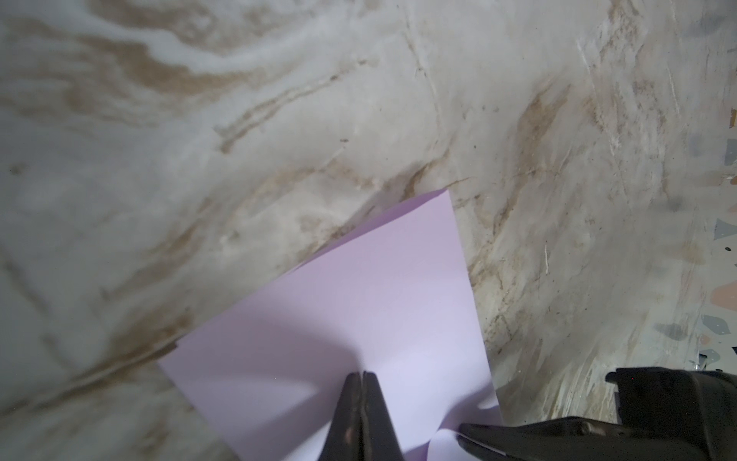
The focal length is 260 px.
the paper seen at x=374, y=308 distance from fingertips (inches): 1.1
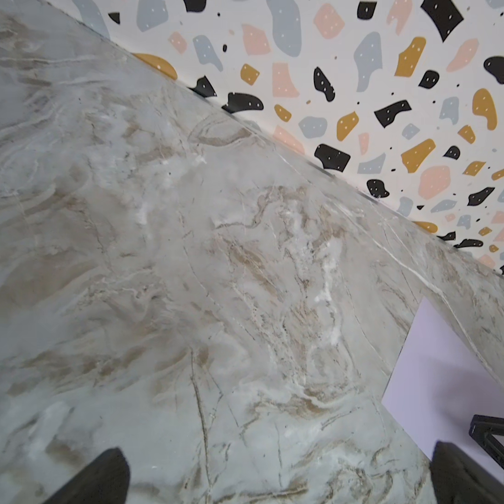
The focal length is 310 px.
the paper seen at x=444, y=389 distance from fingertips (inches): 14.6
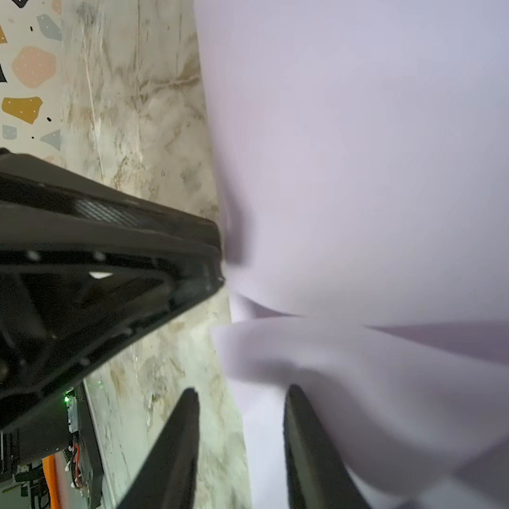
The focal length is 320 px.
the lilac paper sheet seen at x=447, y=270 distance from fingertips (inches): 2.6
